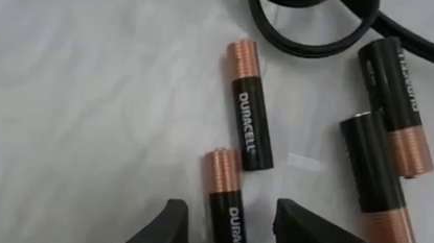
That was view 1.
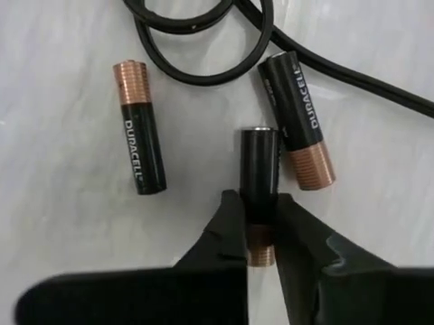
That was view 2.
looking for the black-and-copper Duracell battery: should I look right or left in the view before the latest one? right
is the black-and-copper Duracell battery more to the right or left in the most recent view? left
